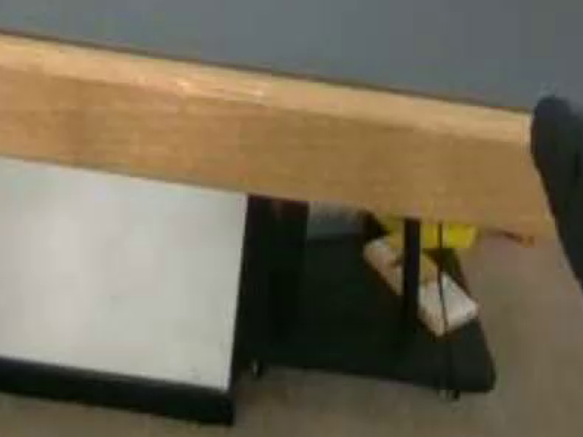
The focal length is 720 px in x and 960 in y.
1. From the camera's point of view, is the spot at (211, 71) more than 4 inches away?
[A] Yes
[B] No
[A] Yes
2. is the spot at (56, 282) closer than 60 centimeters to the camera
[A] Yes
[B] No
[B] No
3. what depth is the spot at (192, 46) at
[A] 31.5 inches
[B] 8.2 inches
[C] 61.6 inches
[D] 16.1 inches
[B] 8.2 inches
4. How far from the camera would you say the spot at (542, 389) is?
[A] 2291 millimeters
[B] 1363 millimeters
[B] 1363 millimeters
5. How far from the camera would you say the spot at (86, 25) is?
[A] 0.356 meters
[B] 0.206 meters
[B] 0.206 meters
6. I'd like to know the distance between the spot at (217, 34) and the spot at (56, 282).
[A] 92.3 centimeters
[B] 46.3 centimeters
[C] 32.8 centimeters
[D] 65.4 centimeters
[A] 92.3 centimeters
